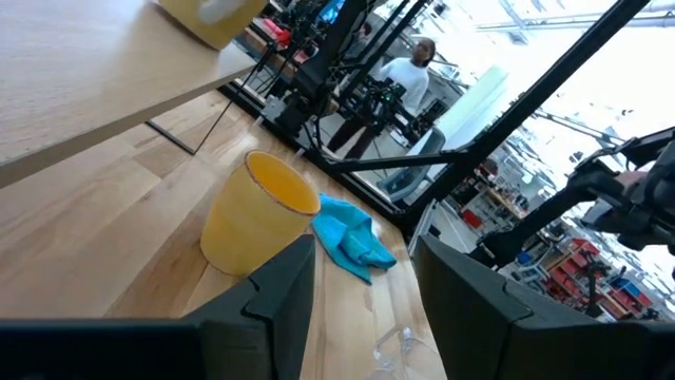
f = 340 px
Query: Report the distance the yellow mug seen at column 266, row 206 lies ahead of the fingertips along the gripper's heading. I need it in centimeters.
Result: 17.6 centimeters
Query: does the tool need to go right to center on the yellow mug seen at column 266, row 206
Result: no
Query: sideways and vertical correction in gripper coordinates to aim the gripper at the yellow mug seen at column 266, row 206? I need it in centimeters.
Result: left 7.4 centimeters, down 5.6 centimeters
